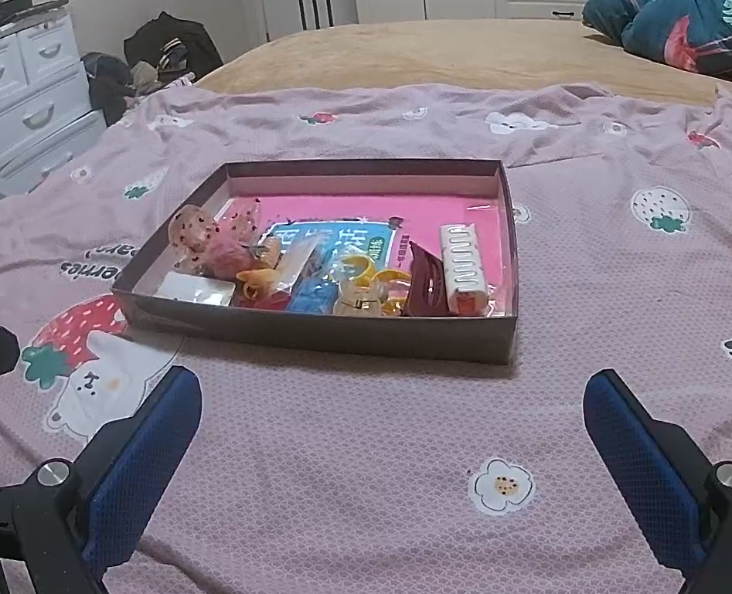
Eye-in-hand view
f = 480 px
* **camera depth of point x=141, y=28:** 1.947 m
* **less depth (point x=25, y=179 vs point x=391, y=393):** Point x=391, y=393
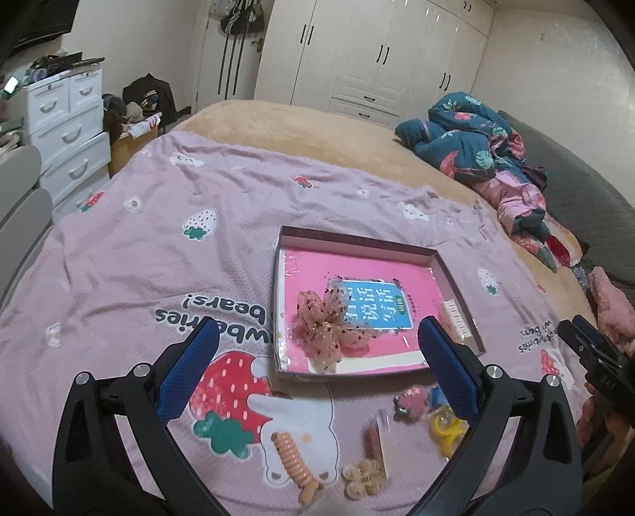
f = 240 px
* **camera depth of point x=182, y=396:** 0.068 m
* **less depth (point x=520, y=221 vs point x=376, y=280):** Point x=376, y=280
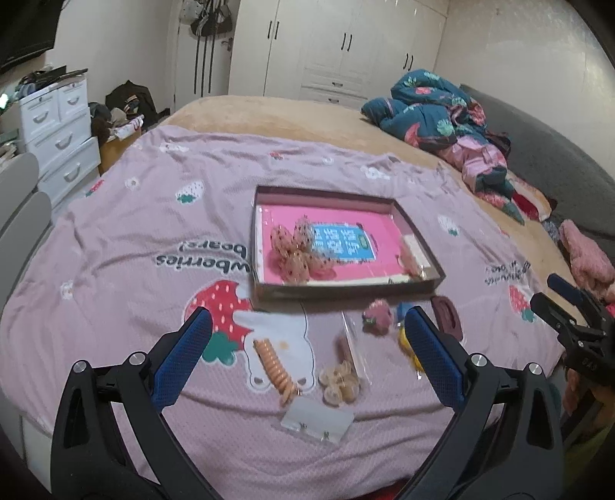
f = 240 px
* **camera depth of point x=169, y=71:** 2.076 m
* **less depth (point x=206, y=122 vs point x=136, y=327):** Point x=136, y=327
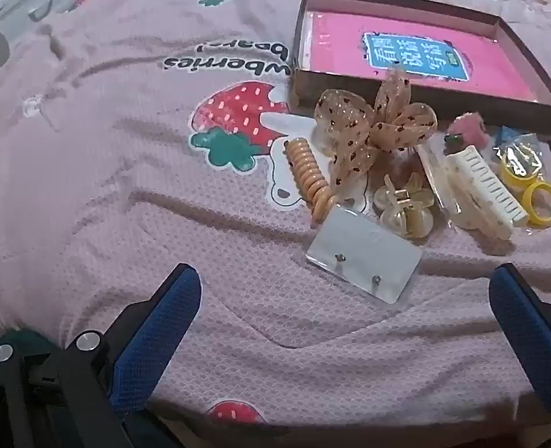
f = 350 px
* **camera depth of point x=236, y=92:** 0.319 m
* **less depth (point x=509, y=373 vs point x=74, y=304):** Point x=509, y=373
